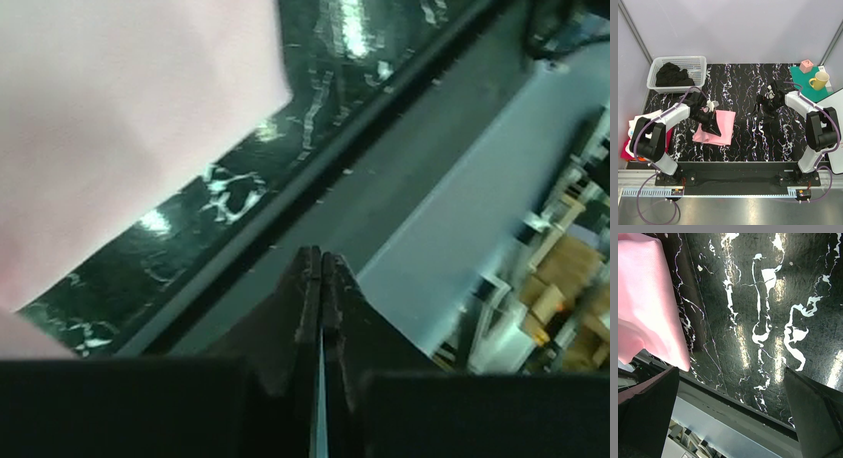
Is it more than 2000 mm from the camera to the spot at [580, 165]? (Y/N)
N
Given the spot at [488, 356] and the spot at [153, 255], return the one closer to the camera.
It's the spot at [153, 255].
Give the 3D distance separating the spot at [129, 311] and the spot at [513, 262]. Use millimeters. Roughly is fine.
About 760 mm, straight-line.
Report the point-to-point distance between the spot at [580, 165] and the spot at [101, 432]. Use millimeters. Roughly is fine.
Somewhere around 955 mm.
